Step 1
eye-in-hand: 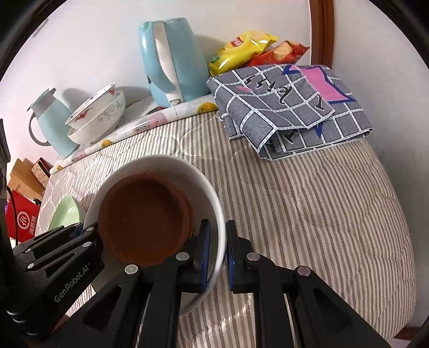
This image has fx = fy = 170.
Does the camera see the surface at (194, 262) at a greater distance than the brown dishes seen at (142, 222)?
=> No.
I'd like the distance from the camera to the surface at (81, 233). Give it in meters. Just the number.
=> 0.092
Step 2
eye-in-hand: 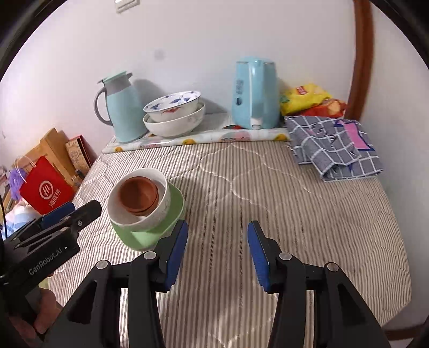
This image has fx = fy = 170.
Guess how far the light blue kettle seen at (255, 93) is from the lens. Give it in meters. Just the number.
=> 0.322
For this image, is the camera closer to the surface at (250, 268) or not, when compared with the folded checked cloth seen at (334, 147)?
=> Yes.
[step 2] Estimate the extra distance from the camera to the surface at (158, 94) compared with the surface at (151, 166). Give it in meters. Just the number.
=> 0.106
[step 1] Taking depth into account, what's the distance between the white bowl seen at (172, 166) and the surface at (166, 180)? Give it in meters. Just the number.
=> 0.012
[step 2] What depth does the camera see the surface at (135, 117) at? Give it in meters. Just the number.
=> 0.464
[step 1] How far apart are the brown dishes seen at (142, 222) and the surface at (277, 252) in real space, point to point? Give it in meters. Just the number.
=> 0.141
